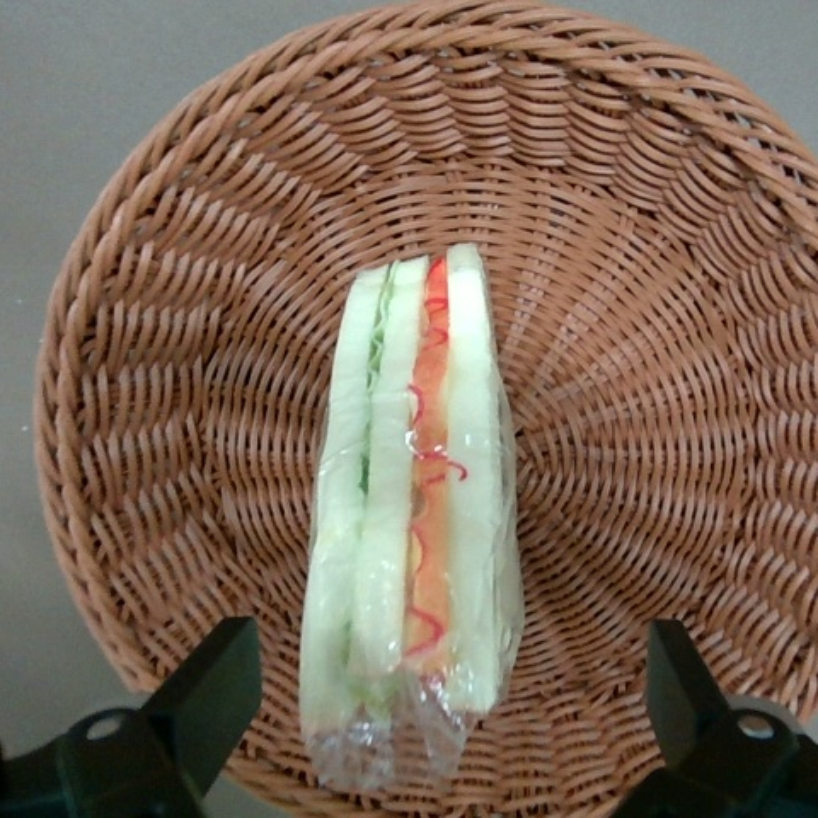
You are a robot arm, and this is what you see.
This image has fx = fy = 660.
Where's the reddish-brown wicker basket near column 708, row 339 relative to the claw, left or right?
right
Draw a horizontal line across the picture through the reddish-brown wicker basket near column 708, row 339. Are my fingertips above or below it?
below
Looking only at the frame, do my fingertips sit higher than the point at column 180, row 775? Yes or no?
yes
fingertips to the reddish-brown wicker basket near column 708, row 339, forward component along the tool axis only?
98 millimeters
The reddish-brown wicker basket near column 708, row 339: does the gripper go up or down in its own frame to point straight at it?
up
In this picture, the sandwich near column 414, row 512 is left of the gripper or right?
left
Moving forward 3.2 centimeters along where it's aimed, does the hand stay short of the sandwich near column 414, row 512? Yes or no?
no
